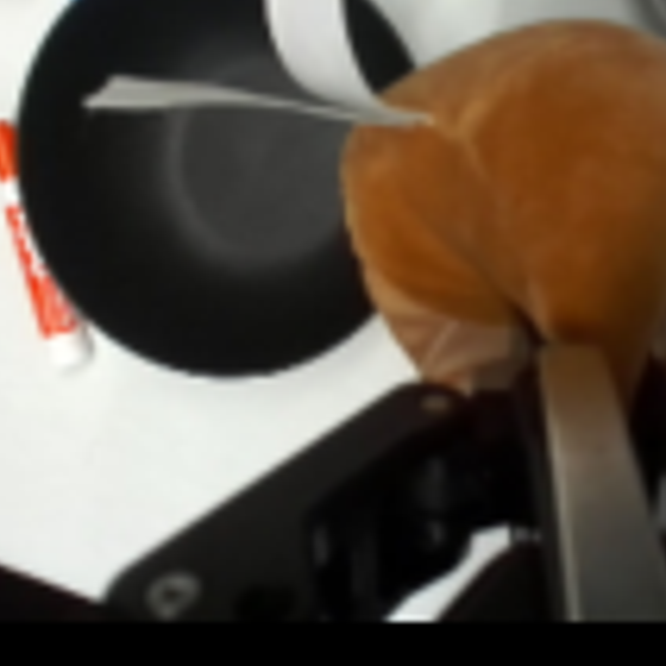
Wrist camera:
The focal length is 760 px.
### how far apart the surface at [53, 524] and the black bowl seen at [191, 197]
Roughly 19.4 centimeters.

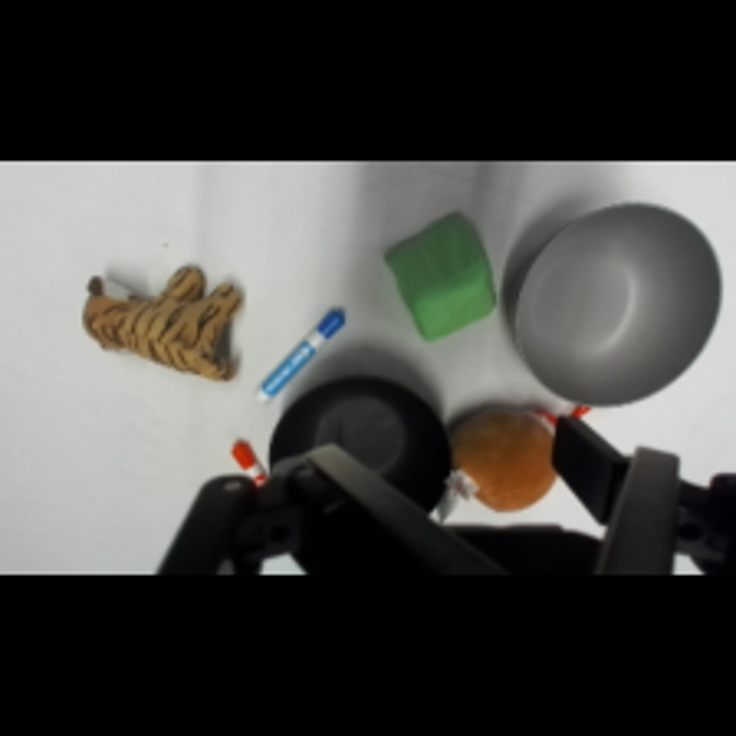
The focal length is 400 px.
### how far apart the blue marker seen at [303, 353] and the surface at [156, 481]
Roughly 23.5 centimeters.

